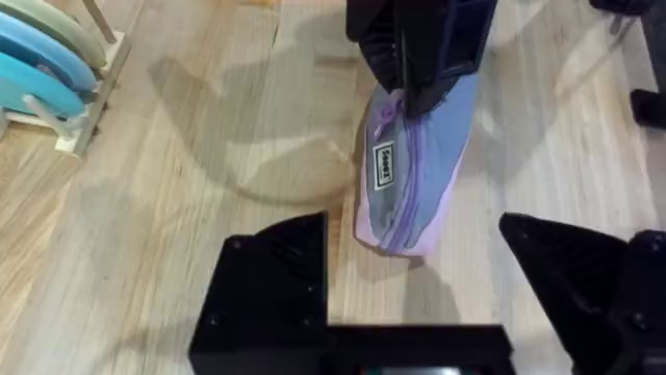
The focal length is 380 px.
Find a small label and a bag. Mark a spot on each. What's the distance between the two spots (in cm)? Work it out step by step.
Small label: at (385, 177), depth ≈ 28.7 cm
Bag: at (414, 147), depth ≈ 26.7 cm
Gap in the image plane ≈ 2.7 cm
Depth gap = 28.7 − 26.7 = 2.0 cm
Total distance = √(gap in the image plane² + depth gap²) = √(2.7² + 2.0²) = 3.4 cm
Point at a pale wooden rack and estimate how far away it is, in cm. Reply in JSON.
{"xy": [75, 128], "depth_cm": 31.7}
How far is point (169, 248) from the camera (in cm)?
30.7
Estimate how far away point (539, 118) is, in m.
0.407
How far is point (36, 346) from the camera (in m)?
0.271
